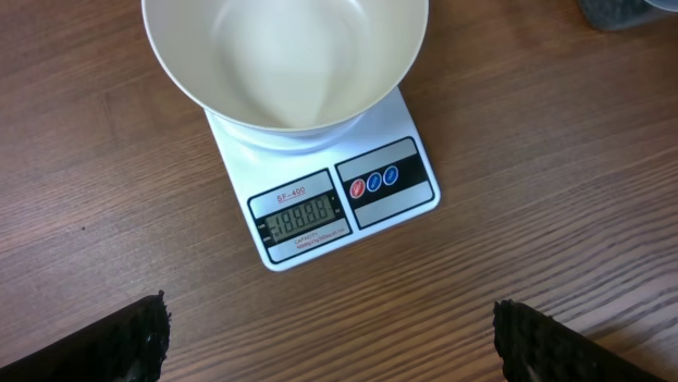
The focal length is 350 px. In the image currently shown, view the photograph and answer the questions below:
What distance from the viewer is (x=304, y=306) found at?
28.8 centimetres

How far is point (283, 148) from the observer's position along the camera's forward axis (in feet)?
0.870

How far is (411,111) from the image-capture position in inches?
12.31

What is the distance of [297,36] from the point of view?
0.272 m

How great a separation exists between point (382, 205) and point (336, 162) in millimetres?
50

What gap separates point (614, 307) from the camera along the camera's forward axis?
303 millimetres

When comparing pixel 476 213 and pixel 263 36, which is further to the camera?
pixel 476 213

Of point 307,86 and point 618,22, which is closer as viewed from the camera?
point 307,86

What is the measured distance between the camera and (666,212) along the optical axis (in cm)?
31.5

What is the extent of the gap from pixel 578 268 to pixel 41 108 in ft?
1.571

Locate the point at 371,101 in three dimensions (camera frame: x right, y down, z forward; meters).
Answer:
(0.019, -0.053, 0.210)

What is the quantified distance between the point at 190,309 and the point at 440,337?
205mm

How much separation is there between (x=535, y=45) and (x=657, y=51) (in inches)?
4.74

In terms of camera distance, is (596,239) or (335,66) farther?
(596,239)

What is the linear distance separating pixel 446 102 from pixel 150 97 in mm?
258

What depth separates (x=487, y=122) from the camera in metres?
0.316

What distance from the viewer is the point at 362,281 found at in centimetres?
29.3

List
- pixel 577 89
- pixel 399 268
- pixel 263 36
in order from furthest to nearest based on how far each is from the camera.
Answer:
pixel 577 89, pixel 399 268, pixel 263 36

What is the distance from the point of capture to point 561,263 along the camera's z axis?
304mm

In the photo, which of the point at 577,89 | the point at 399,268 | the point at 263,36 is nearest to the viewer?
the point at 263,36

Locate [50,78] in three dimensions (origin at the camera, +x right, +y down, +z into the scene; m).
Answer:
(-0.245, -0.095, 0.298)

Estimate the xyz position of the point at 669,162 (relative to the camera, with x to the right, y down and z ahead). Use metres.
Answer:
(0.305, -0.026, 0.321)

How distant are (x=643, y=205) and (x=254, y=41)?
365 mm
